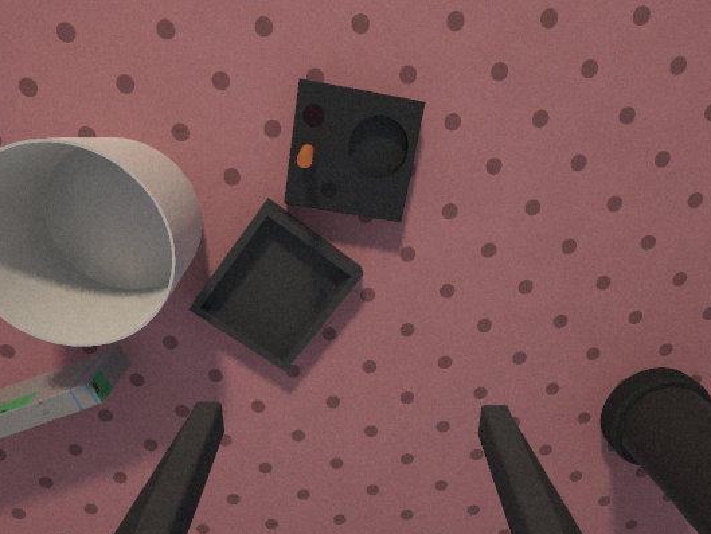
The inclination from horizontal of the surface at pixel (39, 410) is 1 deg.
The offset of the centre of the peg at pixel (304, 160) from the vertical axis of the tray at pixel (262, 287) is 103 mm.
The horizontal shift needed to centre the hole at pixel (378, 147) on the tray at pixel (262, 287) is 125 mm.
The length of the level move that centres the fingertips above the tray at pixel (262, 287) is 74 mm.
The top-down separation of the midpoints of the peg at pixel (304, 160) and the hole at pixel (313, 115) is 23 mm.
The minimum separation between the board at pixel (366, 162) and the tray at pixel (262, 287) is 7 mm.
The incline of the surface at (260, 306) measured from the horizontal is 0 deg.
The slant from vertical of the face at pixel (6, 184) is 3 deg.
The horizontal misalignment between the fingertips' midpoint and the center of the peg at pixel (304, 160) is 41 mm.
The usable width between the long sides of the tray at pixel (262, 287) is 74 mm.
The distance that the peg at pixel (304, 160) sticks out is 65 mm.
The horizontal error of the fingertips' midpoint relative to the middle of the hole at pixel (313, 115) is 61 mm.
